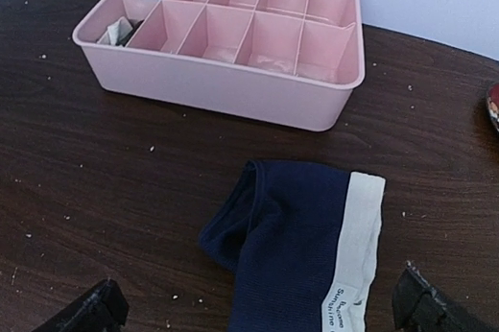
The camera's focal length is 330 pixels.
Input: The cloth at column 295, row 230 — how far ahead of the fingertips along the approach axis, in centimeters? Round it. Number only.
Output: 13
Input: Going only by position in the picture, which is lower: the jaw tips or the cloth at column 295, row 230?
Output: the jaw tips
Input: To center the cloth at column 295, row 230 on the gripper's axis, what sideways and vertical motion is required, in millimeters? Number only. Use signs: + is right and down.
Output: [+29, +89]
